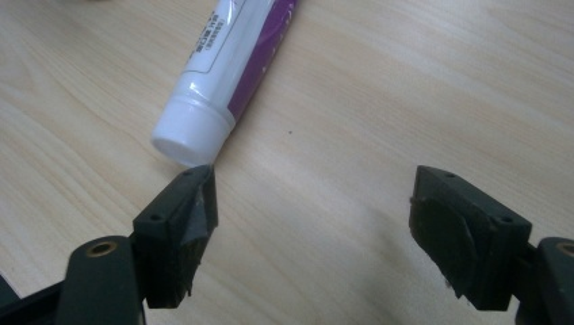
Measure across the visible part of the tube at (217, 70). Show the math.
Actual span ≈ 3.2 cm
Endpoints: (189, 57), (255, 89)
Span in the image = √((255 − 189)² + (89 − 57)²) = 73 px
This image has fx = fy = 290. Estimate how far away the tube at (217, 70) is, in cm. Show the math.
Distance = focal length × actual span ÷ span in the image = 290 × 3.2 ÷ 73 = 12.7 cm
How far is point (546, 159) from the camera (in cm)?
13.1
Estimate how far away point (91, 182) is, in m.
0.138
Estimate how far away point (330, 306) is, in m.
0.112
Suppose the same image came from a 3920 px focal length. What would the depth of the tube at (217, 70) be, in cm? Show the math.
Distance = focal length × actual span ÷ span in the image = 3920 × 3.2 ÷ 73 = 171.8 cm
